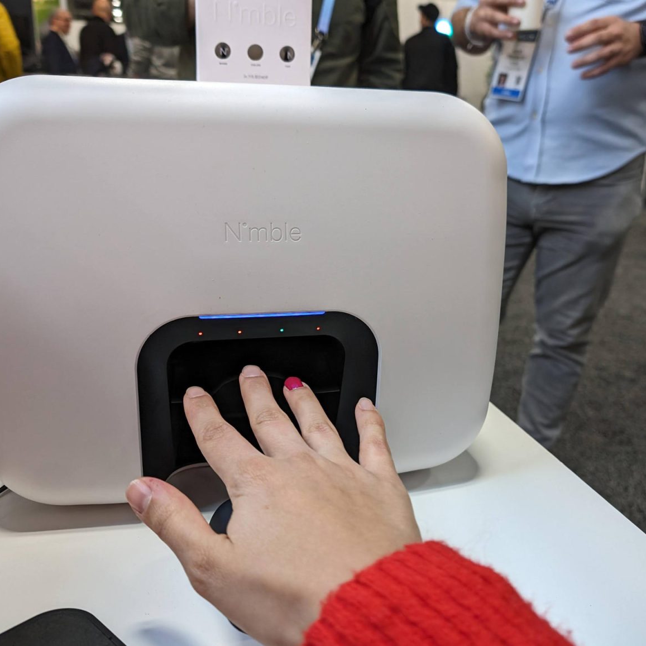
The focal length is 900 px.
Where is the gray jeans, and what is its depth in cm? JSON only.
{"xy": [565, 279], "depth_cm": 220.8}
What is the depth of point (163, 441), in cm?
111.6
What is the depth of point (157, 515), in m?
0.921
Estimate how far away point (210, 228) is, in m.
1.027
